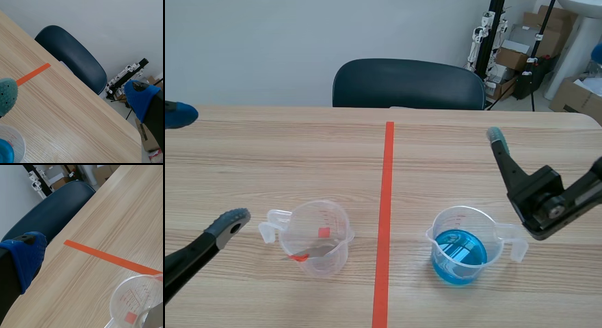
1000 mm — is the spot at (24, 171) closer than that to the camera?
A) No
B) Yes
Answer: A) No
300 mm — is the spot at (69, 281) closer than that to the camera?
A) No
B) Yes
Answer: A) No
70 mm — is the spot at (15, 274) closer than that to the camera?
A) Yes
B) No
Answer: B) No
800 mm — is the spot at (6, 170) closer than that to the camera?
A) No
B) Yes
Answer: A) No
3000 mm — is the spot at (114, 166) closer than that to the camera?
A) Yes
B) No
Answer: A) Yes
